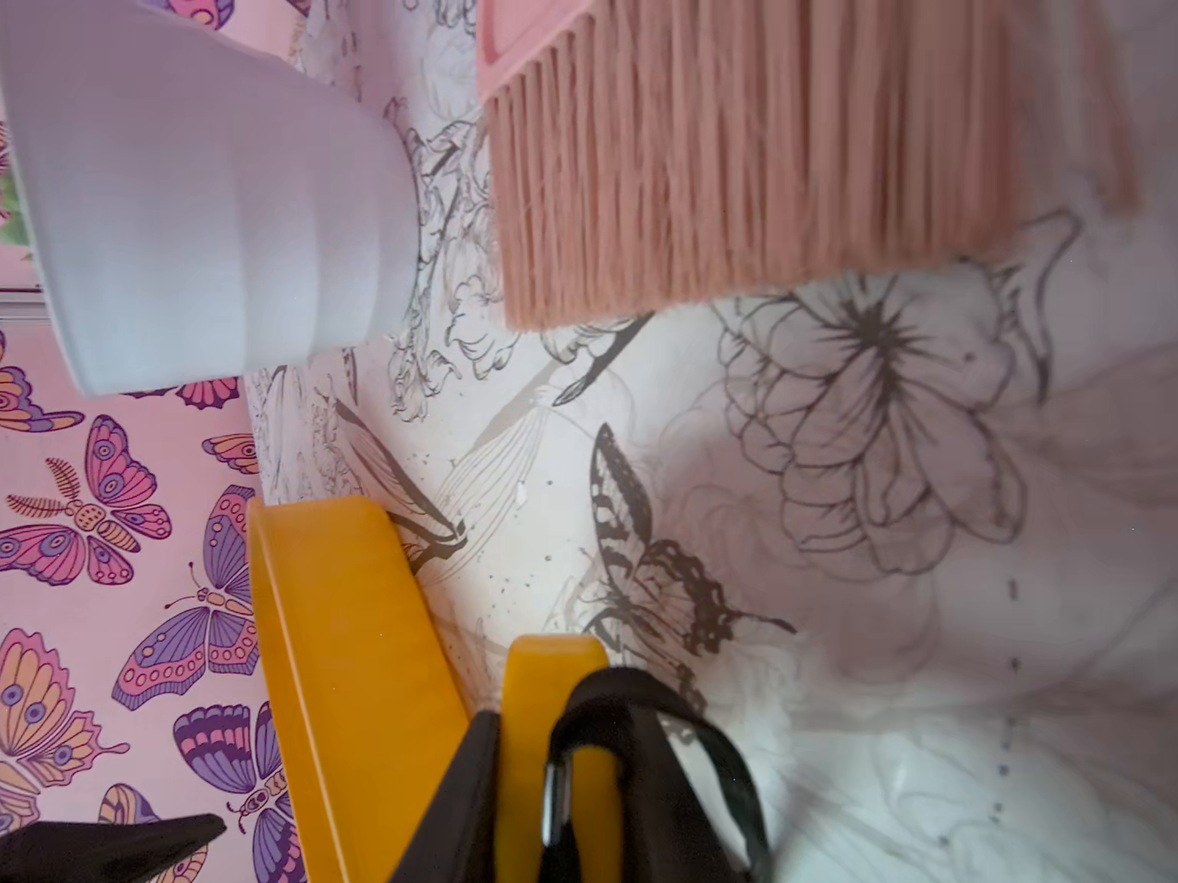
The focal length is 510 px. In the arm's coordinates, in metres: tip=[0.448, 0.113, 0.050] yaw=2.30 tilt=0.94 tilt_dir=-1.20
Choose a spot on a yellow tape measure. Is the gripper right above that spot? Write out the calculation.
Yellow tape measure: pixel (555, 686)
Spot straight below the gripper: (708, 656)
Offset right in the picture ~ 0.005 m, ignoring height (the point only appears left of the landing spot because of the viewpoint)
Offset up in the picture ~ 0.014 m, ignoring height (the point only appears below the landing spot because of the viewpoint)
Picture right, in the arm's axes = (cos(yaw), sin(yaw)) = (cos(2.30), sin(2.30)) = (-0.666, 0.746)
Picture up, in the arm's axes = (-sin(yaw), cos(yaw)) = (-0.746, -0.666)
Move = offset right * picture right + offset up * picture up = 0.005 * (-0.666, 0.746) + 0.014 * (-0.746, -0.666) = (-0.014, -0.006) m
Target = tip + move = (0.448, 0.113) + (-0.014, -0.006) = (0.434, 0.107) m
Length of the move = sqrt((-0.014)**2 + (-0.006)**2) = 0.015 m
Lined up (within 0.02 m)? 0.015 < 0.02, so yes
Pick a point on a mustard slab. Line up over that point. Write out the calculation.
Mustard slab: pixel (350, 671)
Spot straight below the gripper: (708, 656)
Offset right in the picture ~ -0.144 m
Offset up in the picture ~ -0.059 m
Picture right, in the arm's axes = (cos(yaw), sin(yaw)) = (cos(2.30), sin(2.30)) = (-0.666, 0.746)
Picture up, in the arm's axes = (-sin(yaw), cos(yaw)) = (-0.746, -0.666)
Move = offset right * picture right + offset up * picture up = -0.144 * (-0.666, 0.746) + (-0.059) * (-0.746, -0.666) = (0.140, -0.068) m
Target = tip + move = (0.448, 0.113) + (0.140, -0.068) = (0.588, 0.045) m
Length of the move = sqrt(0.140**2 + (-0.068)**2) = 0.156 m
Lined up before moving (within 0.02 m)? 0.156 >= 0.02, so no
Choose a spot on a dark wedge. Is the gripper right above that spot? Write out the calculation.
Dark wedge: pixel (104, 846)
Spot straight below the gripper: (708, 656)
Offset right in the picture ~ -0.209 m
Offset up in the picture ~ -0.136 m
Picture right, in the arm's axes = (cos(yaw), sin(yaw)) = (cos(2.30), sin(2.30)) = (-0.666, 0.746)
Picture up, in the arm's axes = (-sin(yaw), cos(yaw)) = (-0.746, -0.666)
Move = offset right * picture right + offset up * picture up = -0.209 * (-0.666, 0.746) + (-0.136) * (-0.746, -0.666) = (0.241, -0.065) m
Target = tip + move = (0.448, 0.113) + (0.241, -0.065) = (0.689, 0.048) m
Length of the move = sqrt(0.241**2 + (-0.065)**2) = 0.250 m
Lined up (within 0.02 m)? 0.250 >= 0.02, so no
